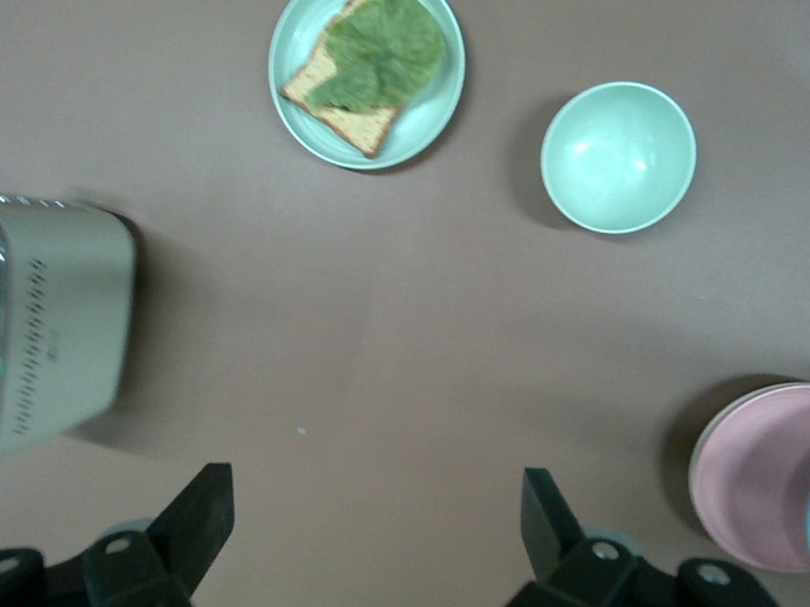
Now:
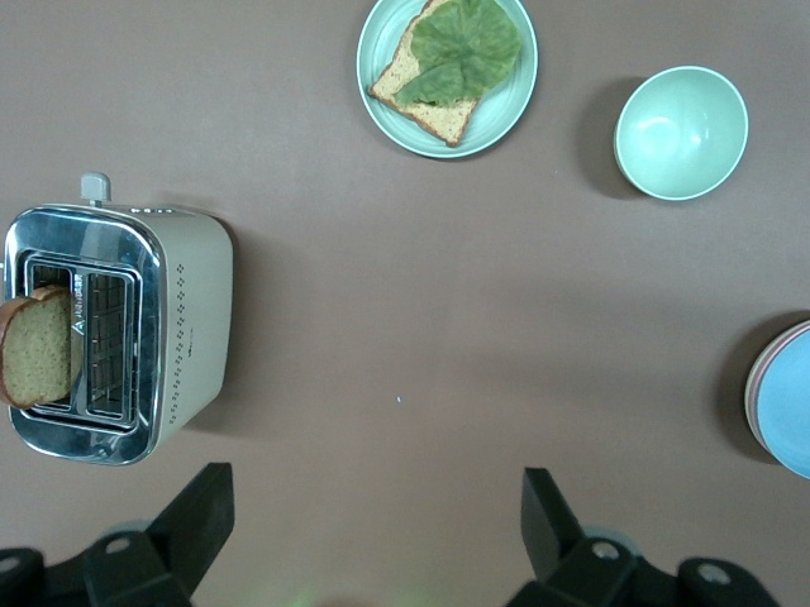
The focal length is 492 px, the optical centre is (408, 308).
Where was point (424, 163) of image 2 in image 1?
[339, 174]
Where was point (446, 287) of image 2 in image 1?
[357, 312]
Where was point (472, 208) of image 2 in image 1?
[390, 226]
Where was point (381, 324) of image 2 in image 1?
[286, 346]
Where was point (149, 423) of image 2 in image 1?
out of view
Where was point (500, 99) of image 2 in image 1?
[425, 109]
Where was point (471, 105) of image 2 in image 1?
[391, 114]
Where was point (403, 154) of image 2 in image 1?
[317, 163]
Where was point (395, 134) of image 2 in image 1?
[307, 140]
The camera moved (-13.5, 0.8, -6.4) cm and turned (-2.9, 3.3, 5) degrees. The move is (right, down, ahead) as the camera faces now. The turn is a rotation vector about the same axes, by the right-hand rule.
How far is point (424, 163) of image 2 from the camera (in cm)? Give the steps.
Same point in image 1: (339, 174)
Lens distortion: small
Corrected for the turn = (339, 174) rotated by (2.9, -3.3, -5) degrees = (296, 153)
Disparity in x = 296 − 424 = -128 px
Pixels from centre = 296 − 408 = -112 px
Depth = (focal length × move right − pixels from centre × move ahead) / disparity = (492 × (-13.5) − (-112) × (-6.4)) / (-128) = (-6642 − 716.8) / (-128) = -7358.8 / (-128) = 57.5 cm
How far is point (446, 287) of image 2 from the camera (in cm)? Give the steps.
Same point in image 1: (357, 312)
Lens distortion: small
Corrected for the turn = (357, 312) rotated by (2.9, -3.3, -5) degrees = (328, 293)
Disparity in x = 328 − 446 = -118 px
Pixels from centre = 328 − 408 = -80 px
Depth = (focal length × move right − pixels from centre × move ahead) / disparity = (492 × (-13.5) − (-80) × (-6.4)) / (-118) = (-6642 − 512) / (-118) = -7154 / (-118) = 60.6 cm
